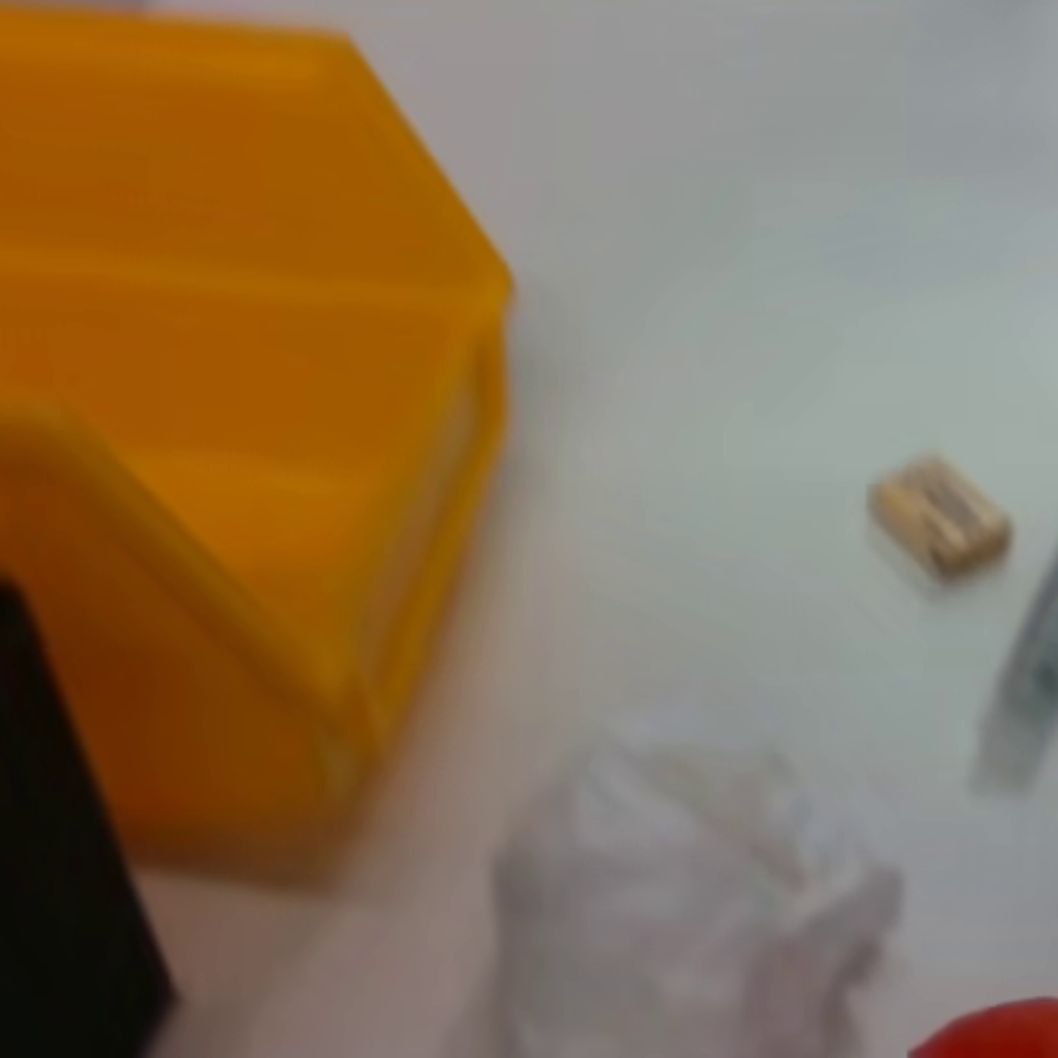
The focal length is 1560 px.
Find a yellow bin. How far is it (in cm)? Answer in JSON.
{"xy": [216, 301], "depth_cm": 38.5}
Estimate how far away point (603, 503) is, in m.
0.415
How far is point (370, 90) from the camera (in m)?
0.353
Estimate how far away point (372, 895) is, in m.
0.321
